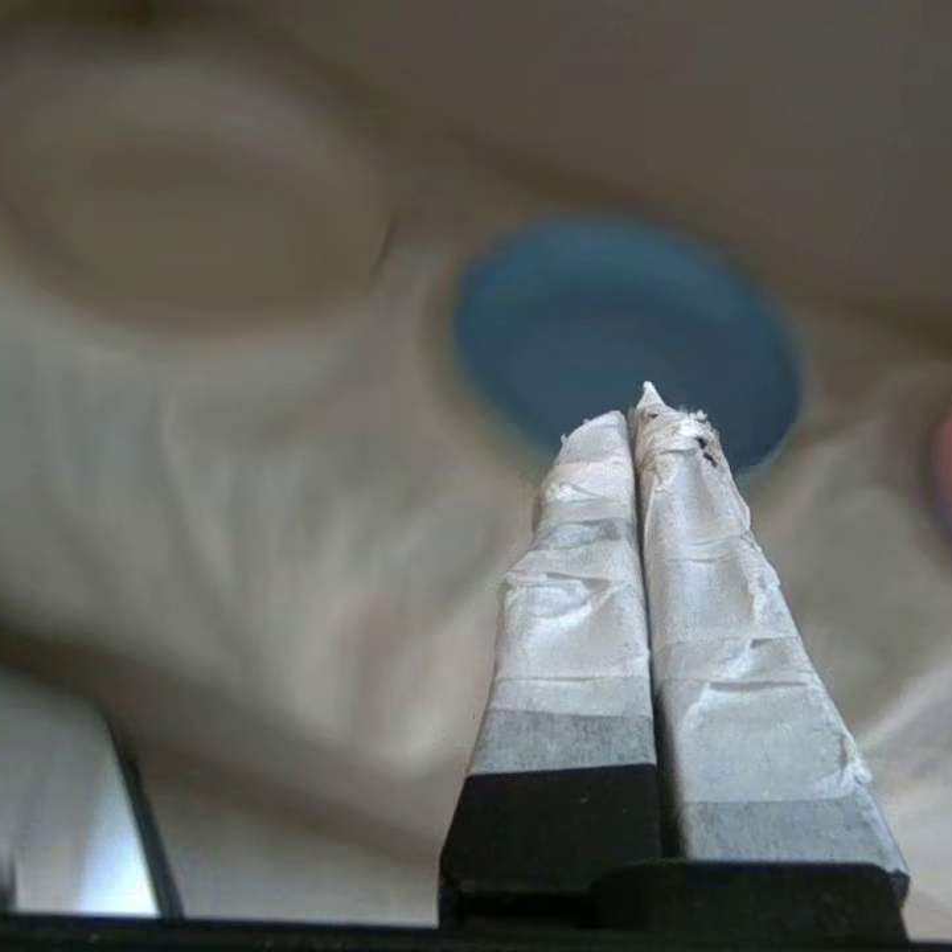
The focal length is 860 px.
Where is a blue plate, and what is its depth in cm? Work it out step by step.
Pixel: (608, 306)
Endpoints: (455, 319), (796, 362)
Span in the image = √((796 - 455)² + (362 - 319)²) = 344 px
True span ≈ 19.0 cm
Depth = focal length × true span / span in the image = 860 × 19.0 / 344 = 47.5 cm
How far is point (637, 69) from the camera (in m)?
0.553
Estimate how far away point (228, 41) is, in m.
0.602
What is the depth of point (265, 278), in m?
0.454
